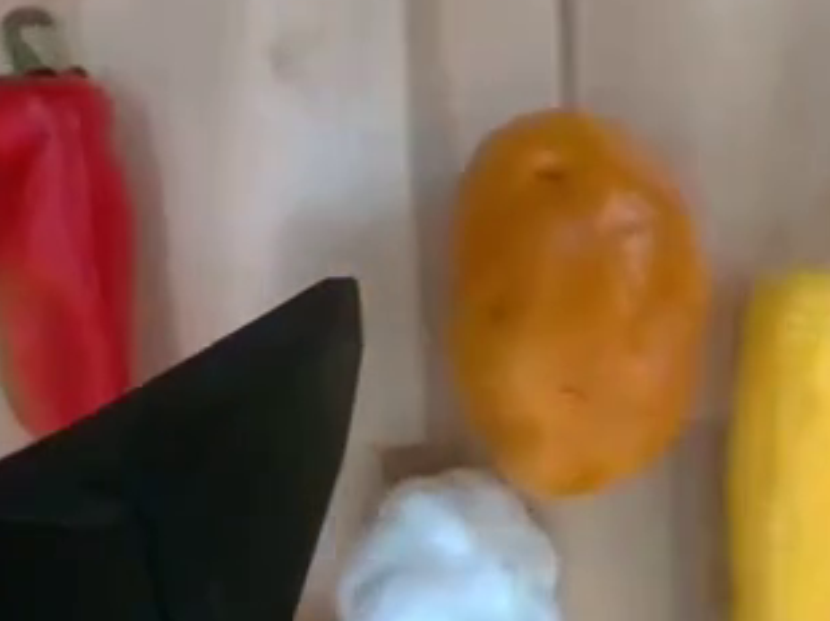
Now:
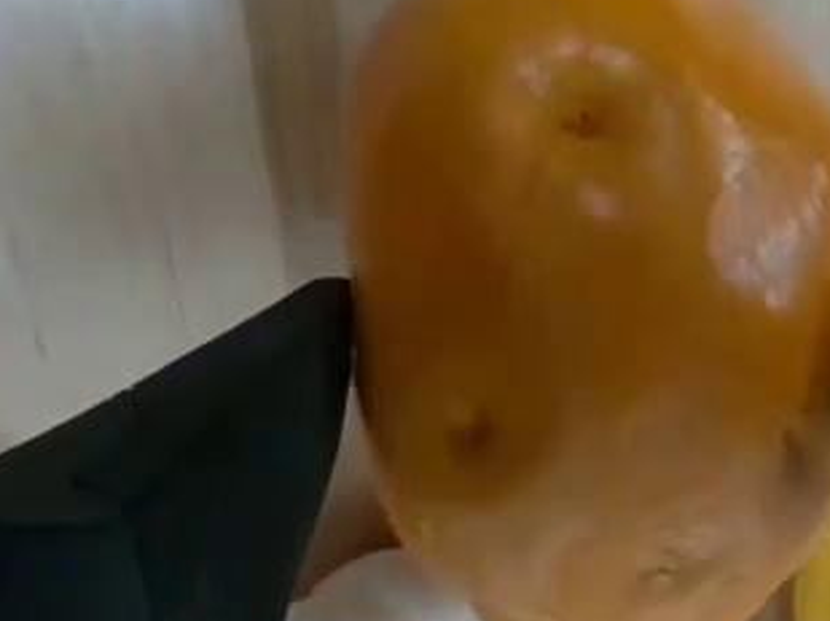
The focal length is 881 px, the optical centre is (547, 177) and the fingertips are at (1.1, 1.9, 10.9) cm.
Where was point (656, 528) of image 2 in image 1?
[570, 360]
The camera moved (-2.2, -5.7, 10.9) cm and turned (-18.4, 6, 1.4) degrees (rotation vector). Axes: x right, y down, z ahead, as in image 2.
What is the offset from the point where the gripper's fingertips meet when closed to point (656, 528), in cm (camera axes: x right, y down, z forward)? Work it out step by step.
In image 1: (570, 360)
Lens distortion: small
Without the rotation = (570, 360) rotated by (18.4, -6, -1.4) degrees = (478, 74)
Disparity in y = 74 − 528 = -454 px
Pixels from centre = 74 − 177 = -103 px
Depth = (focal length × move down − pixels from centre × move ahead) ÷ disparity = (881 × (-5.7) − (-103) × 10.9) ÷ (-454) = (-5021.7 − (-1122.7)) ÷ (-454) = -3899 ÷ (-454) = 8.6 cm
Right of the camera = (x − centre x) × depth ÷ focal length = (656 − 547) × 8.6 ÷ 881 = 1.1 cm
Down from the camera = (y − centre y) × depth ÷ focal length = (528 − 177) × 8.6 ÷ 881 = 3.4 cm
From the fingertips = (right, down, depth) − fingertips = (1.1, 3.4, 8.6) − (1.1, 1.9, 10.9) = (0.0, 1.5, -2.3) cm
Between the fingers? maybe
